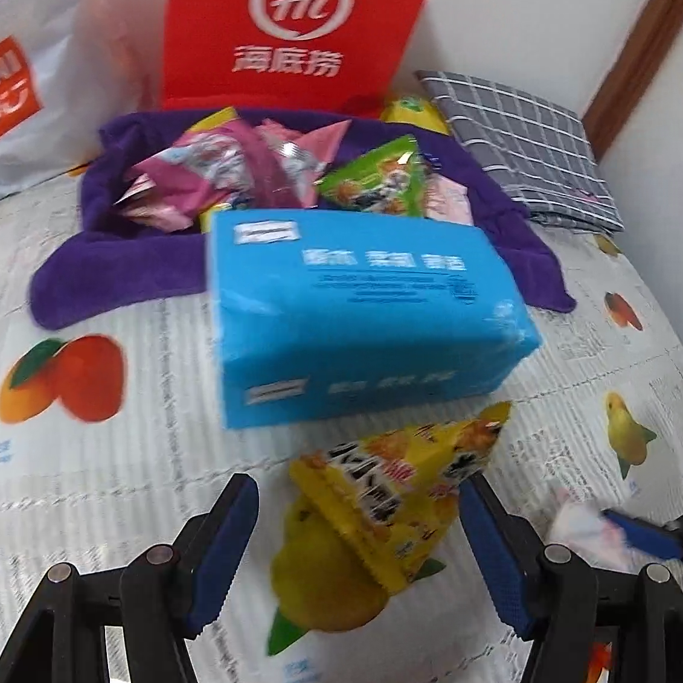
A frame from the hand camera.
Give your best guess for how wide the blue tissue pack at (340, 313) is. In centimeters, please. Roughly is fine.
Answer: Looks like 9 cm.
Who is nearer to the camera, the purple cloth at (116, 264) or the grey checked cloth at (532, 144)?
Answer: It looks like the purple cloth is nearer.
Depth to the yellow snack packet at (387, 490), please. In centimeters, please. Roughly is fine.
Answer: About 14 cm.
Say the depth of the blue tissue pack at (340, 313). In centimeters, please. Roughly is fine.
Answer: Maybe 13 cm.
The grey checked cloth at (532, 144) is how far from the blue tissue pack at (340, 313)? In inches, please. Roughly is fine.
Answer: Best guess: 19 in.
